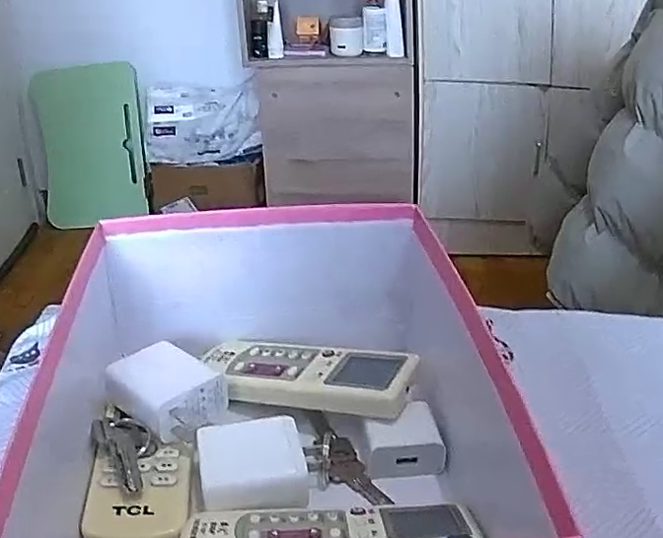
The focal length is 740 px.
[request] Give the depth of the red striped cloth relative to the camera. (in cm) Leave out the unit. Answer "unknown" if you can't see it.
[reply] unknown
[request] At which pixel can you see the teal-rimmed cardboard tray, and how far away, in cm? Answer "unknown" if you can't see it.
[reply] unknown
[request] camera to the remote marked TCL distance pls
(in cm) Leave out the unit. Answer "unknown" if you can't see it.
[reply] 36
